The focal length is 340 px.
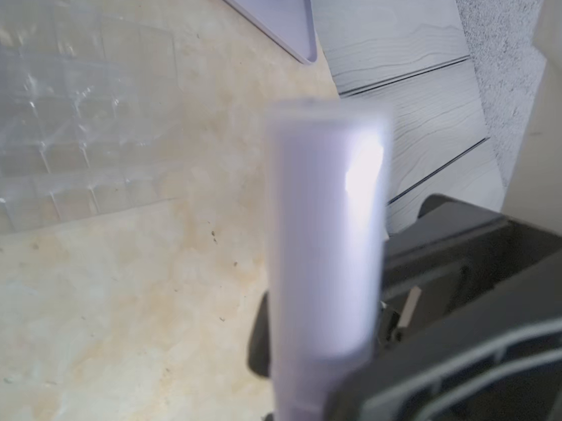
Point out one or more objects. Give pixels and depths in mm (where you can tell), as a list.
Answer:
- lilac lipstick [322, 244]
- clear organizer [22, 144]
- sandy table [48, 328]: 206 mm

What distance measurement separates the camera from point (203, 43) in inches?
14.19

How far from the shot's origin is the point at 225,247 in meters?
0.326

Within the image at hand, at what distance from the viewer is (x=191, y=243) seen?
0.972ft

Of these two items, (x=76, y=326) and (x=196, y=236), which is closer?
(x=76, y=326)

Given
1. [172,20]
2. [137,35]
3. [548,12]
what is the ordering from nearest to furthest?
[548,12]
[137,35]
[172,20]

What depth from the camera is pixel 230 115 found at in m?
0.370

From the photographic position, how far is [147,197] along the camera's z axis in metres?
0.274

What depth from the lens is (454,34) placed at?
0.560 m

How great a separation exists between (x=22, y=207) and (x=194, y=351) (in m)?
0.150

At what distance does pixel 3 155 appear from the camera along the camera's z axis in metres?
0.210

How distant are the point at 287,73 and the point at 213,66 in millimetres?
147

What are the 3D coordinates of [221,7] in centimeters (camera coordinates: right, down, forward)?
(-6.4, -21.0, 39.5)

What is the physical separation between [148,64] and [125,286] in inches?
6.90

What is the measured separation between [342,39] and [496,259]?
0.629 meters

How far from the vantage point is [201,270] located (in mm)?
298

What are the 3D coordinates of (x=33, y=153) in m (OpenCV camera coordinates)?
(-0.149, -0.031, 0.222)

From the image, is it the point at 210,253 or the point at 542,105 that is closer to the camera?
the point at 542,105
